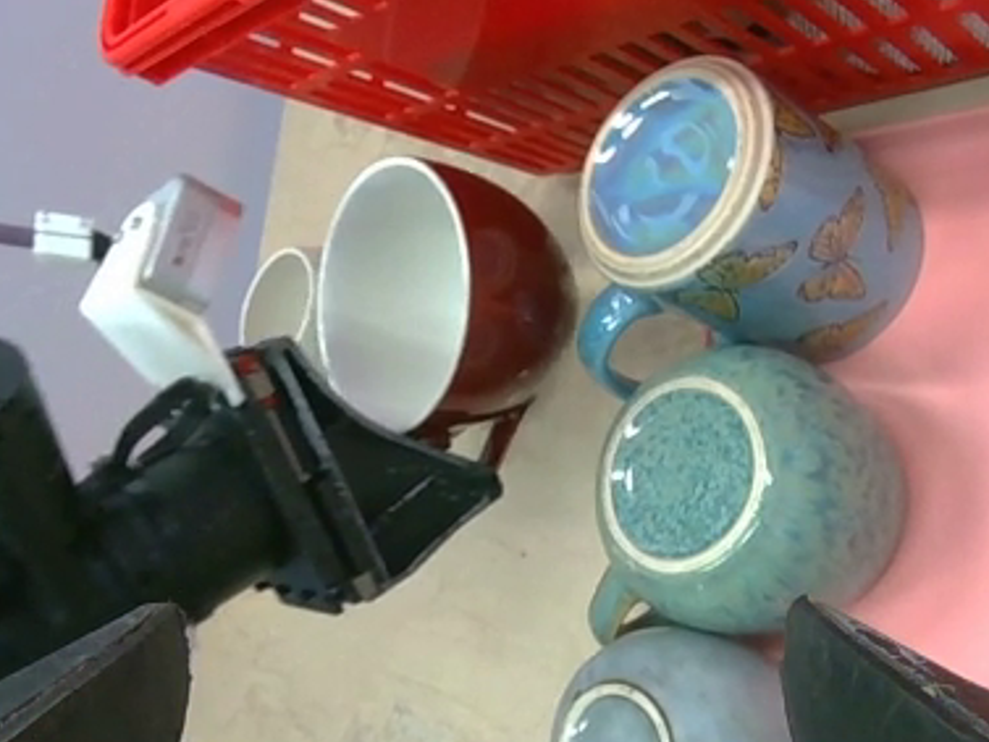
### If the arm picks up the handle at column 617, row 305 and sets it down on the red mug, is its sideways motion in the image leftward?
yes

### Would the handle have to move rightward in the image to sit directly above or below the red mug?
no

